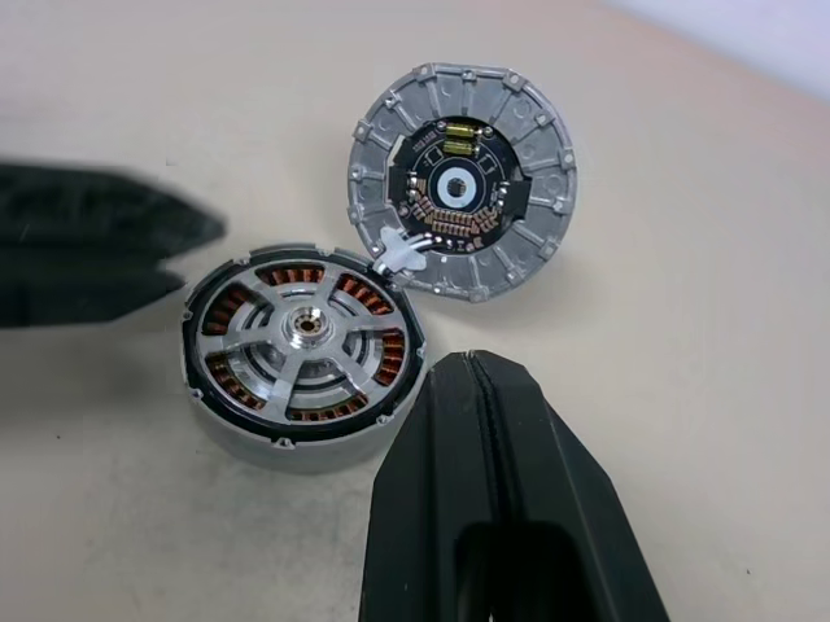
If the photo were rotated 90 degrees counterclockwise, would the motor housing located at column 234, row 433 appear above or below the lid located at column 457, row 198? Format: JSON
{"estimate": "below"}

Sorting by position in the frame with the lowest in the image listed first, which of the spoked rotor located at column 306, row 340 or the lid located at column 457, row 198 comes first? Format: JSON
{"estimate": "the spoked rotor"}

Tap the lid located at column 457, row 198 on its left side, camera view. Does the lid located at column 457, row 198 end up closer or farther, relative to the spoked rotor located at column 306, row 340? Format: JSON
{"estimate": "farther"}

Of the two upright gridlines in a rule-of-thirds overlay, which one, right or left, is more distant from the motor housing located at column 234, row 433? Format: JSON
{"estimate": "right"}

